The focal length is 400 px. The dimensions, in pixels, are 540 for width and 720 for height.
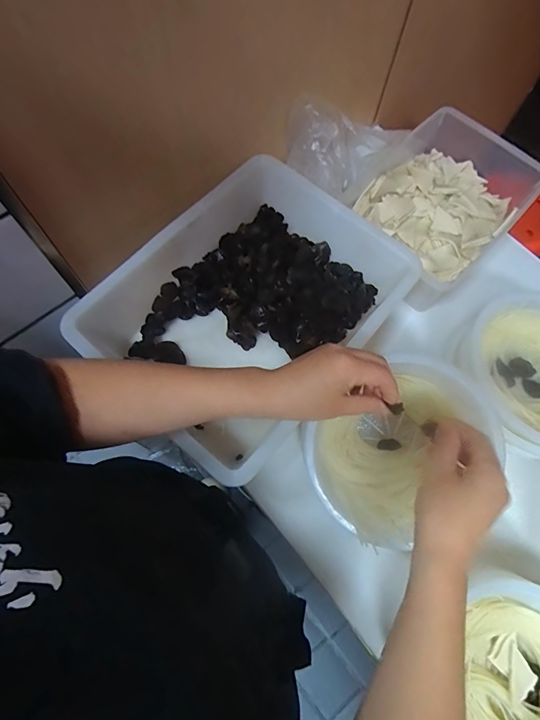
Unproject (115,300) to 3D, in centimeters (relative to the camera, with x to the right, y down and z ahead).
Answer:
(-18.8, -7.2, 48.9)

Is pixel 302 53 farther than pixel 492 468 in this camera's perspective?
Yes

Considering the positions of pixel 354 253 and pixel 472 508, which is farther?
pixel 354 253

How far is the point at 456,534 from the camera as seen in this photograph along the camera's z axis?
0.30 metres

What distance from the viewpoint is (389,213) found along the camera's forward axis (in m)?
0.62

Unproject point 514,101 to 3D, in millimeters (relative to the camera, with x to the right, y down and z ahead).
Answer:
(650, -688, 1071)

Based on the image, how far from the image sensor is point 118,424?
32.3 cm

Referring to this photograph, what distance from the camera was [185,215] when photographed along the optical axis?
0.51 metres

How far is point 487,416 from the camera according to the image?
1.287ft

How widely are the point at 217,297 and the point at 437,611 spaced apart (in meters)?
0.42

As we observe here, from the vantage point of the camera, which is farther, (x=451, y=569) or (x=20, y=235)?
(x=20, y=235)

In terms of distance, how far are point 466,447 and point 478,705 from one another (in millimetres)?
250

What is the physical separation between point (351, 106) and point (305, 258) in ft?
0.90

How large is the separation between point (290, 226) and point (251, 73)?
19.0 cm

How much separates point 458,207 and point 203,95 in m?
0.40

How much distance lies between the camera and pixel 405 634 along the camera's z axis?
0.928 ft

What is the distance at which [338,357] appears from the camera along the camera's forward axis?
0.33m

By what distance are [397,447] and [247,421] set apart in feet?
0.60

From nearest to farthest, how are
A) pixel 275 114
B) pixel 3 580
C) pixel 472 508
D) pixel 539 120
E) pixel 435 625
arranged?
pixel 3 580 → pixel 435 625 → pixel 472 508 → pixel 275 114 → pixel 539 120

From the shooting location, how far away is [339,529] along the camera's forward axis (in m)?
0.47

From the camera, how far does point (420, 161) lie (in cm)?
62.1

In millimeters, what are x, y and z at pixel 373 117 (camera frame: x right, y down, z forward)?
(175, -413, 686)

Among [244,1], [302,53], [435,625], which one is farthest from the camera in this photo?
[302,53]
